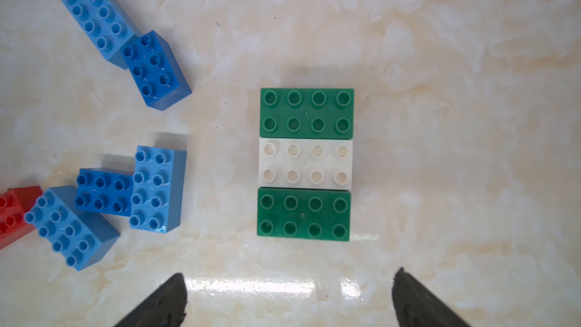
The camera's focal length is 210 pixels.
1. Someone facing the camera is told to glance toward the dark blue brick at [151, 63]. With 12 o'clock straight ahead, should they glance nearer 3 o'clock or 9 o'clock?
3 o'clock.
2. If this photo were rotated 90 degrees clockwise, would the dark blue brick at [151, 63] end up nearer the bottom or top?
Top.
